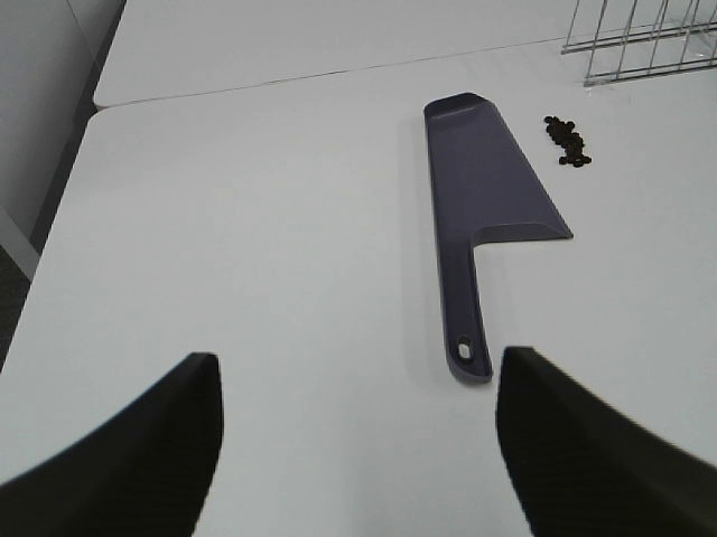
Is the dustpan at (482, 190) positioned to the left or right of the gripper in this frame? right
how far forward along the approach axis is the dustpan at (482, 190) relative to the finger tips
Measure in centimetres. 37.7
